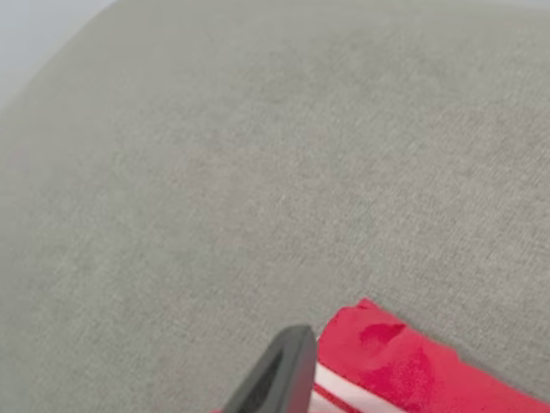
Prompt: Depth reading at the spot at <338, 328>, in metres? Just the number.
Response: 0.280

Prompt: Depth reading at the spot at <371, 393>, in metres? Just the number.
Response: 0.257

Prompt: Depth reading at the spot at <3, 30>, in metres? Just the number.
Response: 1.013

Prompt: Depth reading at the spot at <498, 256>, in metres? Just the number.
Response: 0.288

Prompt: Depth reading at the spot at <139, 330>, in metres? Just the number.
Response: 0.379

